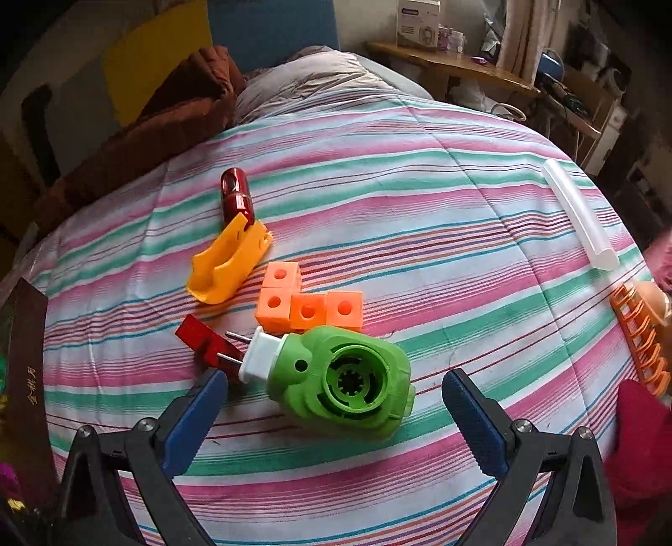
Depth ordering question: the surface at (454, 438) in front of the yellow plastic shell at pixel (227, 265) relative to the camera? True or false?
True.
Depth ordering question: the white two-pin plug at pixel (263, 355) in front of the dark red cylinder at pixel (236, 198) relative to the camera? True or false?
True.
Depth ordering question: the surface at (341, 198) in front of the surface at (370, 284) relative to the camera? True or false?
False.
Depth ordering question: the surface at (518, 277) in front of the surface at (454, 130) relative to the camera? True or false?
True.
